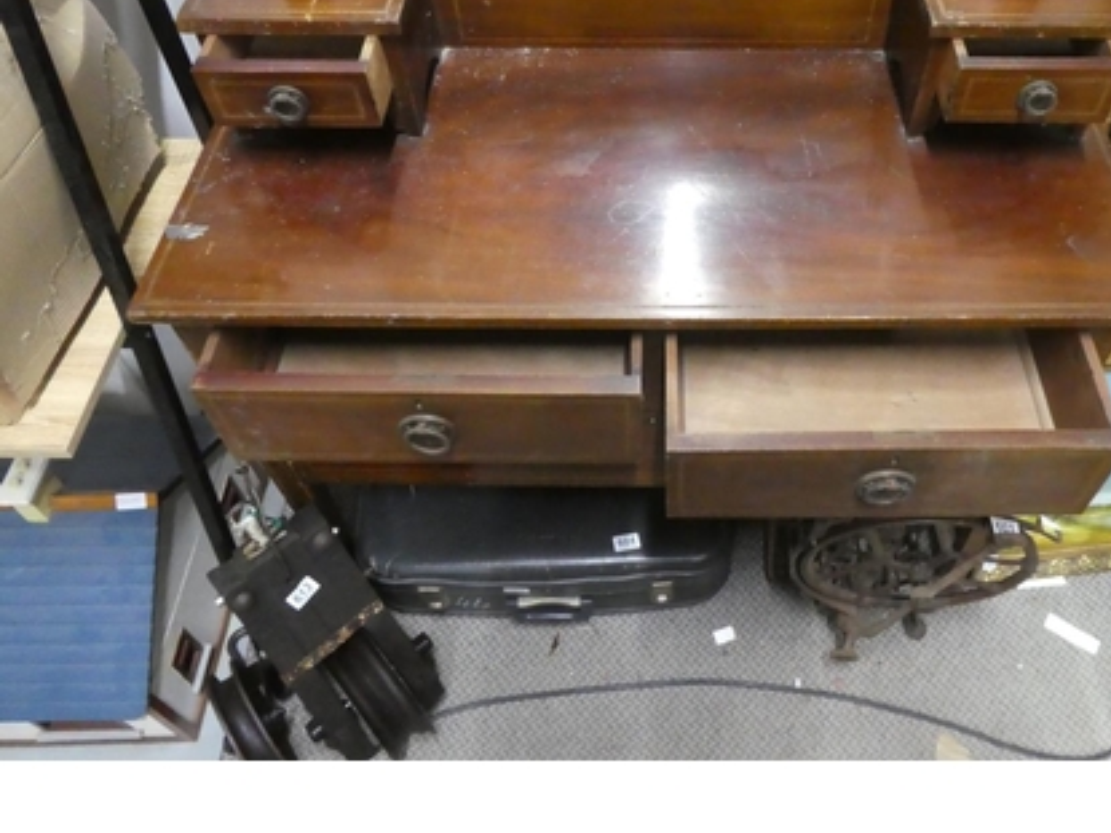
Work out how far the antique mahogany dressing table is from the camera's viewpoint. Round it.
Answer: approximately 1.3 meters
From the black suitcase at (531, 550), how far is the antique mahogany dressing table at (665, 196)? Round it.
Answer: approximately 0.6 meters
